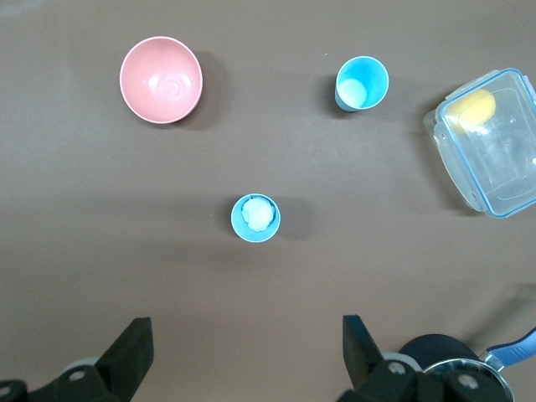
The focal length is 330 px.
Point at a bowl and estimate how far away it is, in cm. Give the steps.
Location: (161, 75)
Endpoints: (161, 36), (161, 123)
Size in the image = 123 - 36 = 87 px
Physical size ≈ 13.7 cm
Depth = focal length × physical size / size in the image = 330 × 13.7 / 87 = 52.0 cm
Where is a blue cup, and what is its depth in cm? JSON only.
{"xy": [362, 84], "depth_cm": 54.3}
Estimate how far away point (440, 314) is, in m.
0.59
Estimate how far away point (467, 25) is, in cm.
53.2
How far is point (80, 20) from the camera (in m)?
0.56
